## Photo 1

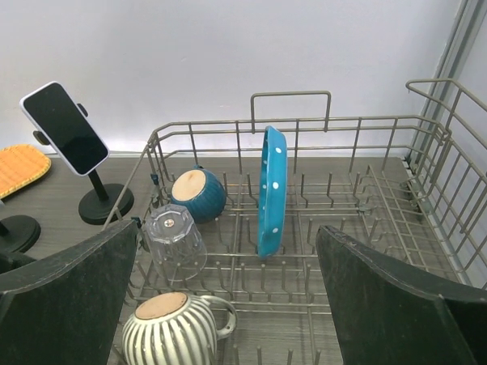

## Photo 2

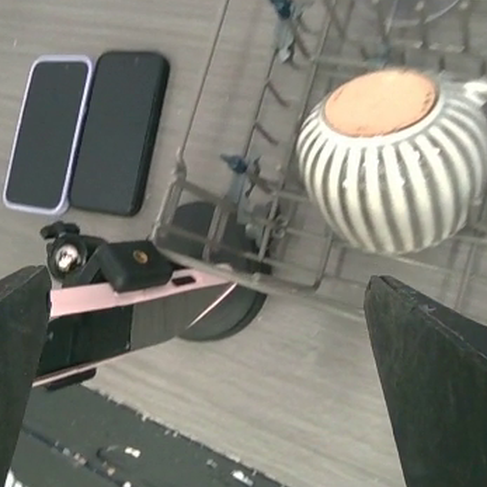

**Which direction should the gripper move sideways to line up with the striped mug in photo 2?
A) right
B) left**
A

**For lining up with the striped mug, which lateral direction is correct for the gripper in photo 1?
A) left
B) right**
A

